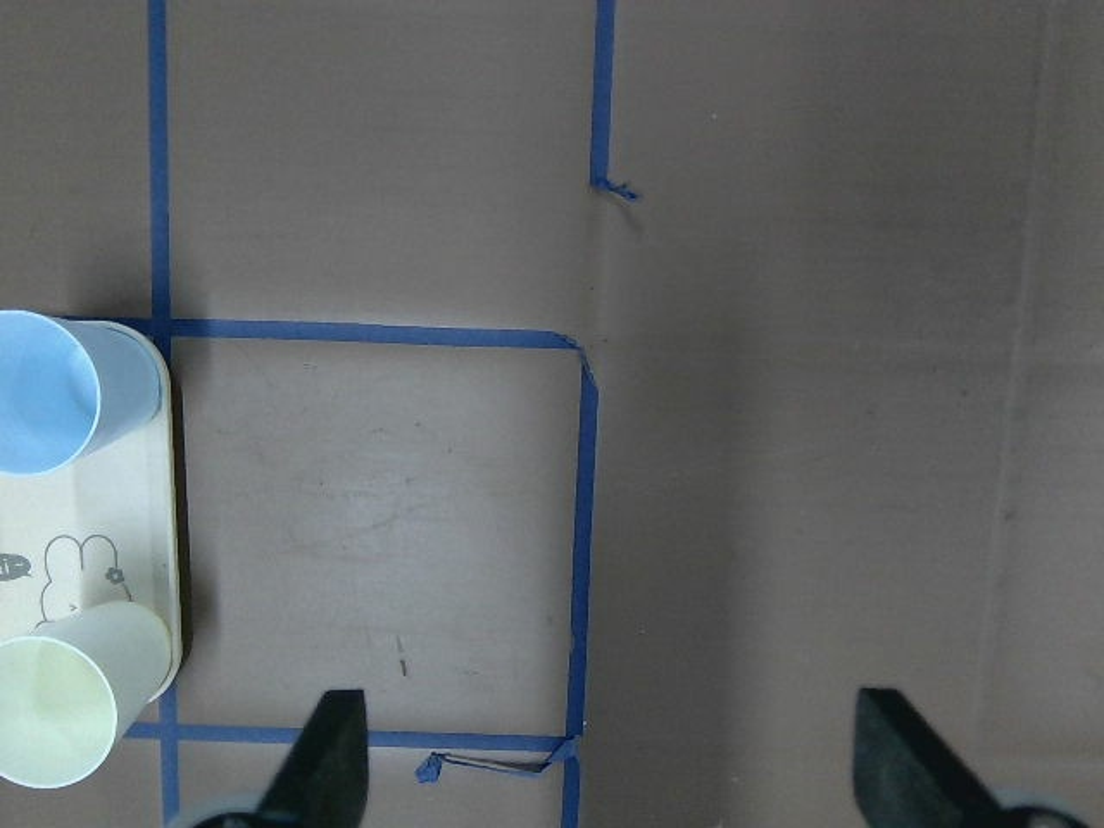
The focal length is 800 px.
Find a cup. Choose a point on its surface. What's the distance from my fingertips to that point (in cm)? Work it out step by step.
Where the fingertips would meet: pixel (618, 703), depth ≈ 16.0 cm
Cup: pixel (78, 680), depth ≈ 45.9 cm
Ahead = object depth - fingertip depth = 45.9 - 16.0 = 29.9 cm
Right of the fingertips ≈ -29.0 cm
Down from the fingertips ≈ 9.6 cm
Distance = √(ahead² + right² + down²) = √(29.9² + (-29.0)² + 9.6²) = 42.7 cm
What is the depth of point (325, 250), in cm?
44.1
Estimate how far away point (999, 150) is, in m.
0.438
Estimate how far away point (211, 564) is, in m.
0.463
